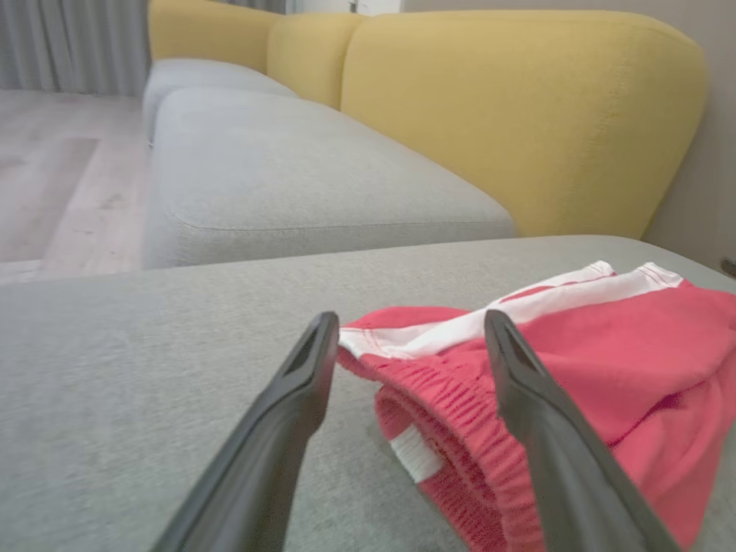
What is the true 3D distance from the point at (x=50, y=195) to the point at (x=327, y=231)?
121 cm.
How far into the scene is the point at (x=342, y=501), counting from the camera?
13 cm.
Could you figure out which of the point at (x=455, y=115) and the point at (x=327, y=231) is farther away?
The point at (x=455, y=115).
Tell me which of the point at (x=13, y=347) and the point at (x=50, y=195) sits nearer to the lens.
The point at (x=13, y=347).
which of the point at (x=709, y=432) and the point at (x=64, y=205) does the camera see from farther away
The point at (x=64, y=205).
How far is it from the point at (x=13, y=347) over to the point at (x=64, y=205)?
128 cm.
